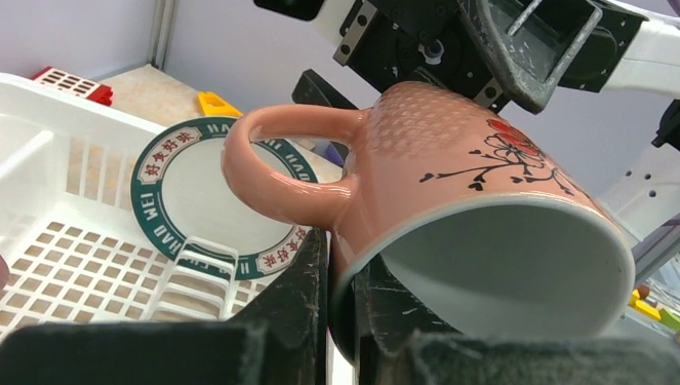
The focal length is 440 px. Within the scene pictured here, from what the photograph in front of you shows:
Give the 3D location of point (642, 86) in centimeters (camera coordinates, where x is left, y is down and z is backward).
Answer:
(-23.2, -8.1, -33.5)

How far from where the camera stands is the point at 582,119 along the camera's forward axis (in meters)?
0.732

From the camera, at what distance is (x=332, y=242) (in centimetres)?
12.1

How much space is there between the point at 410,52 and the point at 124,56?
29.86 inches

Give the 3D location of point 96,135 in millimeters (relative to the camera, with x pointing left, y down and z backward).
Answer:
(257, -61, -466)

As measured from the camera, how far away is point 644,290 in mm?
844

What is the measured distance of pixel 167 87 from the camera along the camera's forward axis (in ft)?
2.714

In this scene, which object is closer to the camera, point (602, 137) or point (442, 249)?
point (442, 249)

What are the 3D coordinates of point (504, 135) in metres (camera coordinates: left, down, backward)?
(-0.047, -0.017, -0.127)

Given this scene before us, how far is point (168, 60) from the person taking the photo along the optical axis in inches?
36.34

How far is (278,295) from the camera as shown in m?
0.091

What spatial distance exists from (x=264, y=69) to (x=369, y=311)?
33.11 inches

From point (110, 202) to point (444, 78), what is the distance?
43.0 centimetres

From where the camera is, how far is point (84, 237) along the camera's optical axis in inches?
19.37

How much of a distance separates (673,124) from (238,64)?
28.33 inches

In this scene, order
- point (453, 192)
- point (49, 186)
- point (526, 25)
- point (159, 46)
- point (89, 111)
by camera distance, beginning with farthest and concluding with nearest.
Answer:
1. point (159, 46)
2. point (49, 186)
3. point (89, 111)
4. point (526, 25)
5. point (453, 192)

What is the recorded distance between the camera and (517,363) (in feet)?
0.121

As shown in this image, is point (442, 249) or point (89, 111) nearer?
point (442, 249)

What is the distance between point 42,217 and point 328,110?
462mm

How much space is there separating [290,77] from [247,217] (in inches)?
17.35

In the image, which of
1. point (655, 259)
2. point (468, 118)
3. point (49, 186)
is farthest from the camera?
point (655, 259)

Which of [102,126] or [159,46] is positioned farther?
[159,46]

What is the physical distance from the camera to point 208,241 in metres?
0.498
